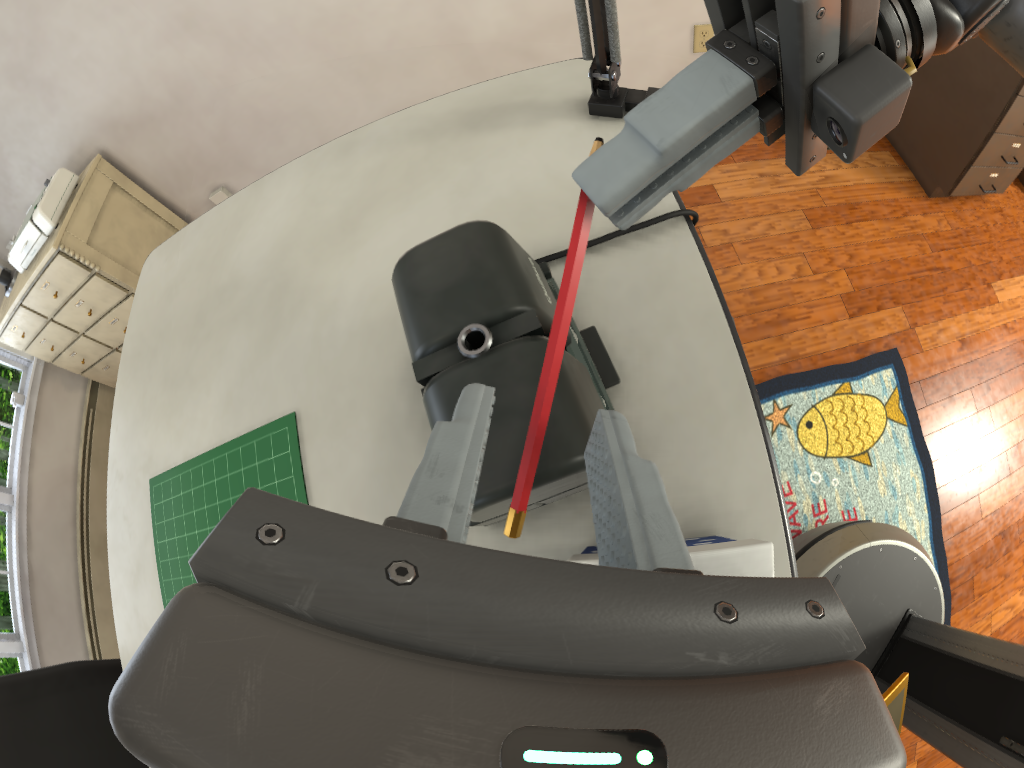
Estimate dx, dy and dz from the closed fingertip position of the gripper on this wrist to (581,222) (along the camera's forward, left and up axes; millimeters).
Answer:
(2, -16, 74)

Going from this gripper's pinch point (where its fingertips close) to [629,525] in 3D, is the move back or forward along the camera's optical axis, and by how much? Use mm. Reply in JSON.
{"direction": "back", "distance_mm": 58}

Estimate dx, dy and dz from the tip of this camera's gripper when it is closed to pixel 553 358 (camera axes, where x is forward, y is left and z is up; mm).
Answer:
(8, -5, 23)

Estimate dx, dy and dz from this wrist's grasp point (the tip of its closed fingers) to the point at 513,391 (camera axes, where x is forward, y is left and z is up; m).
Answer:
(0.067, 0.010, 0.010)

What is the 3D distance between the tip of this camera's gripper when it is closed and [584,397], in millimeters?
95

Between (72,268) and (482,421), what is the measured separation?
1710mm

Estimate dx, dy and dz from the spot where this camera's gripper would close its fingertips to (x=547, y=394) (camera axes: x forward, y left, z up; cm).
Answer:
(1.0, -0.3, 0.9)

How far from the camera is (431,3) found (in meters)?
0.90

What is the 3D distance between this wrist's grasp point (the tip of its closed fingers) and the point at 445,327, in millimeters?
109

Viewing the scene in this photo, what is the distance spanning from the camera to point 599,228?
382mm

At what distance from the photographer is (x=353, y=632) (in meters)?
0.05

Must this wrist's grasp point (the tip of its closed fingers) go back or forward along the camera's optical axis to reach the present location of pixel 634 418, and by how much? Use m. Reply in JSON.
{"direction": "forward", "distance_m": 0.174}

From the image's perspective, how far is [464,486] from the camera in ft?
0.32

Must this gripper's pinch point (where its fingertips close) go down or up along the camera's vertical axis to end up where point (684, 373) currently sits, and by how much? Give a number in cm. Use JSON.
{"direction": "up", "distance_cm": 2.2}

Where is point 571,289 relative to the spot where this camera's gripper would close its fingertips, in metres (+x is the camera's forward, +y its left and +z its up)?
(0.005, -0.012, 0.048)

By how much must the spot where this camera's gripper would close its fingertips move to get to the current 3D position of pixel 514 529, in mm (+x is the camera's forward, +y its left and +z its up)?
(16, 9, -45)

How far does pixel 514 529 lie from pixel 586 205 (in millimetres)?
129

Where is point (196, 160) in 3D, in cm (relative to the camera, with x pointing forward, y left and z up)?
(117.8, 118.2, 83.7)

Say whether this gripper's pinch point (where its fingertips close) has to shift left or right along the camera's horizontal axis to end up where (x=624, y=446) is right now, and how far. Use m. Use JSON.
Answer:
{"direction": "right", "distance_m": 0.023}
